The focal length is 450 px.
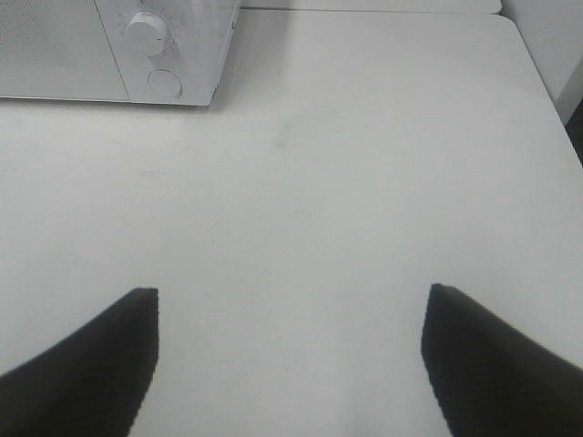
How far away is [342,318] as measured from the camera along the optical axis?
1.219 ft

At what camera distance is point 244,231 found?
42.7cm

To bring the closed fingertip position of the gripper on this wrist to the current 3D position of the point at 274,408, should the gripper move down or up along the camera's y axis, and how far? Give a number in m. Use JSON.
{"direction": "down", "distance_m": 0.118}

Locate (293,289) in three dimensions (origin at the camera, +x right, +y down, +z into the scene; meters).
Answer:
(0.002, 0.076, 0.388)

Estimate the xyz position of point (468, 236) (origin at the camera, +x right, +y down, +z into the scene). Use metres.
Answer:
(0.164, 0.033, 0.423)

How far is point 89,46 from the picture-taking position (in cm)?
47.3

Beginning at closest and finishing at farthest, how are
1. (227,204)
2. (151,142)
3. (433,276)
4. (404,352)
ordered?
1. (404,352)
2. (433,276)
3. (227,204)
4. (151,142)

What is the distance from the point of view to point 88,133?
51.6cm

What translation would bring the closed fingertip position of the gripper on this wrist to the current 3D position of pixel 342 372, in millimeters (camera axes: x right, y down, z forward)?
(38, 98, 223)

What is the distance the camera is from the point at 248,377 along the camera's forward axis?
34.3 centimetres

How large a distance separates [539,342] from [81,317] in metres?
0.37

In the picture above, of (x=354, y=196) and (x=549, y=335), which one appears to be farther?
(x=354, y=196)

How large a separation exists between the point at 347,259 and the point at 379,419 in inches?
5.20

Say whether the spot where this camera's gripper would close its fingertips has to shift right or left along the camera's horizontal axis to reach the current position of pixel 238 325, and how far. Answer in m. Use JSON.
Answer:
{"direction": "left", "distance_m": 0.043}

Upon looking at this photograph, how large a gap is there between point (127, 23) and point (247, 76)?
17.1 cm

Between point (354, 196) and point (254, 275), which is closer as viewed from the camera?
point (254, 275)

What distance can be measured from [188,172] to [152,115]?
0.11m

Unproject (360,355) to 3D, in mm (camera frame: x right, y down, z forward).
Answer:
(53, 120, 352)

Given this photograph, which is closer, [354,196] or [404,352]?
[404,352]

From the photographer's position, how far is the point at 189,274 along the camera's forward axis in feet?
1.31

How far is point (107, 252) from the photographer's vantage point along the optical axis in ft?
1.36

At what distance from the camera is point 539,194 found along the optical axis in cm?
45.5

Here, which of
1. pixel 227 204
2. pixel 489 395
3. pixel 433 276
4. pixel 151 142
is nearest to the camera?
pixel 489 395

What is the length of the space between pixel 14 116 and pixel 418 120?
47.1cm

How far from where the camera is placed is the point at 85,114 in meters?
0.54

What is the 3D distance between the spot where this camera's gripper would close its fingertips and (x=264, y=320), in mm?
260
